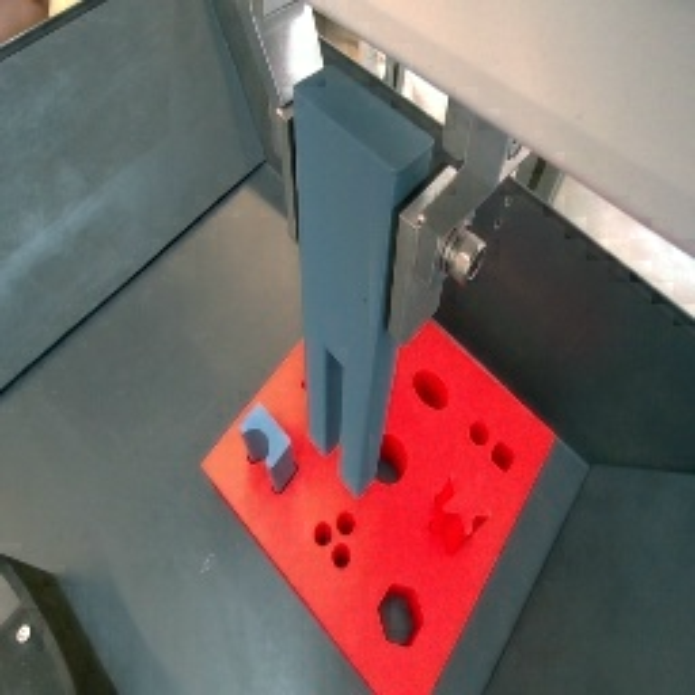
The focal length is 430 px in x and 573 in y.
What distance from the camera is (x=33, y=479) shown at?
16.43 inches

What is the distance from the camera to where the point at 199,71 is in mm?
539

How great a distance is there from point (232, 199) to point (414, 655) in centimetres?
45.4

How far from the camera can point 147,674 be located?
35.5 centimetres

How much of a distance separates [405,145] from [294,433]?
0.301 metres

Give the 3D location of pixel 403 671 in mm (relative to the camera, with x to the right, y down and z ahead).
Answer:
(48, 182, 315)

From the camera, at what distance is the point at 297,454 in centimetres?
38.0

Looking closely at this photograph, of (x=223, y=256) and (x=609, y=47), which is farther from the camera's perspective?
(x=223, y=256)

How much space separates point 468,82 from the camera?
0.243ft

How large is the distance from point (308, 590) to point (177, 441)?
18.8 centimetres

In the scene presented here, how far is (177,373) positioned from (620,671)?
0.442 meters

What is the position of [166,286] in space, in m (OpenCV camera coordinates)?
(-0.209, -0.055, 0.511)

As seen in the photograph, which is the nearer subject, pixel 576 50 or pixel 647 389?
pixel 576 50

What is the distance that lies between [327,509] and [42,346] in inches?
13.82

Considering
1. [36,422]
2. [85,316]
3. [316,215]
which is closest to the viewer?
[316,215]

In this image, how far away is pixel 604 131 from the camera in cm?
6.2

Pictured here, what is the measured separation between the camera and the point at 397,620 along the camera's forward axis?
36.1cm

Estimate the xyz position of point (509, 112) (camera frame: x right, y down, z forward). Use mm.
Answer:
(29, -30, 71)

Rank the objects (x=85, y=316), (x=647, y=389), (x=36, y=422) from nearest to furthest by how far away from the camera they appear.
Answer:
(x=647, y=389) < (x=36, y=422) < (x=85, y=316)

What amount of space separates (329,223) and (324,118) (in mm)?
26

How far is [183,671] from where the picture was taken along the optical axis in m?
0.357

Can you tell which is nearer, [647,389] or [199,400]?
[647,389]

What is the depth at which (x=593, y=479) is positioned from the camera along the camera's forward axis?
0.415 metres
